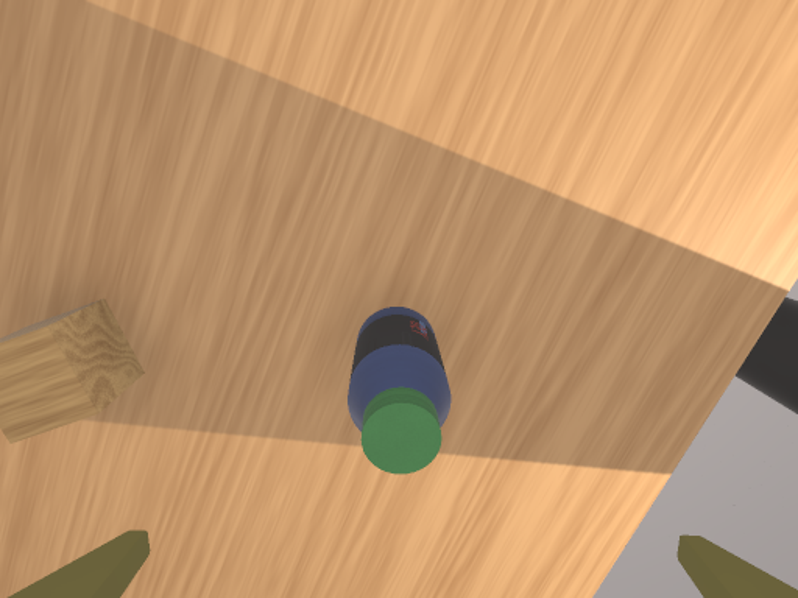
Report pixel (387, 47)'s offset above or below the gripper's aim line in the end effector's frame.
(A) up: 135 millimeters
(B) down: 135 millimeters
A
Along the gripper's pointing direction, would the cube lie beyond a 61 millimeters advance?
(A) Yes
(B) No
A
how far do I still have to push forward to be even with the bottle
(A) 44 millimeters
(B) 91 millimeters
B
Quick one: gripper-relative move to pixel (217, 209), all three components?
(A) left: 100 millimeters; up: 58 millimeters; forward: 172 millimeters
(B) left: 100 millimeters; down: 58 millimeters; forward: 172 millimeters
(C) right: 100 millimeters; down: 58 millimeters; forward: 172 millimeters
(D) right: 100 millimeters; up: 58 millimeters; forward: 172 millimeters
A
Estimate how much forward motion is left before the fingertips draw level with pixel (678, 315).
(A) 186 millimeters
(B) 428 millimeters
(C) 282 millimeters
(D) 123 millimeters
A
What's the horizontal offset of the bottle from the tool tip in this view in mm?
left: 5 millimeters
